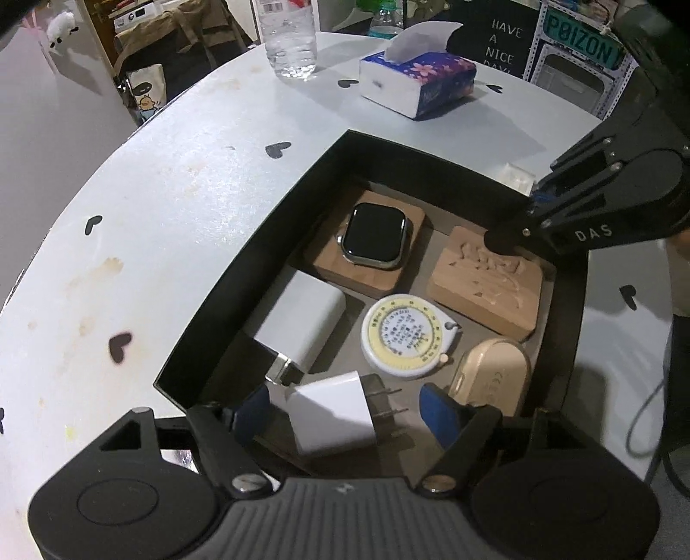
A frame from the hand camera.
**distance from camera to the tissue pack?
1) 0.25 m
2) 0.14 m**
1)

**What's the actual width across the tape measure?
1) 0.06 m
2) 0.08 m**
1)

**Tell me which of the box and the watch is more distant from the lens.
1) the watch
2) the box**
1)

